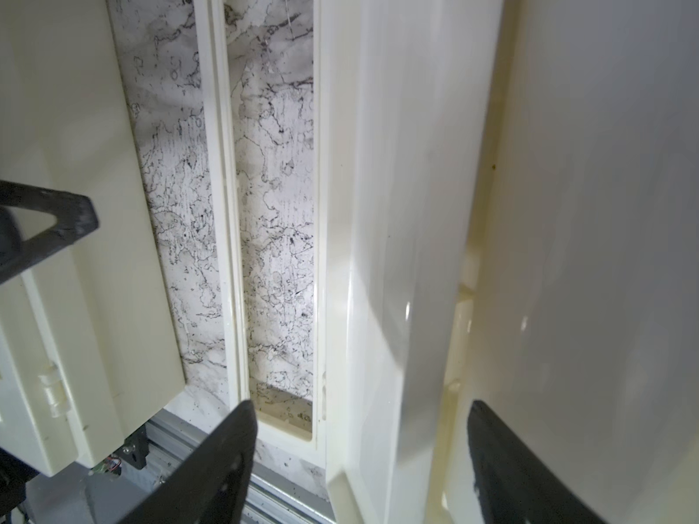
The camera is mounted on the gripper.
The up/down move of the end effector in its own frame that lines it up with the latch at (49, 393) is 0.07 metres down.
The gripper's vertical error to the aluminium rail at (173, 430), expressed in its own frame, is 0.19 metres down.
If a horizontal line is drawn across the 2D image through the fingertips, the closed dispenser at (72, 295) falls above it.
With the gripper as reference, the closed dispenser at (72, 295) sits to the left.
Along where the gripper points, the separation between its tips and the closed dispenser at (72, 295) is 0.09 metres.
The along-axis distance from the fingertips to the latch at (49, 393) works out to 0.07 metres.
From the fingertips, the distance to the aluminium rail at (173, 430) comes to 0.30 metres.
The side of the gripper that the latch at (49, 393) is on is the left.
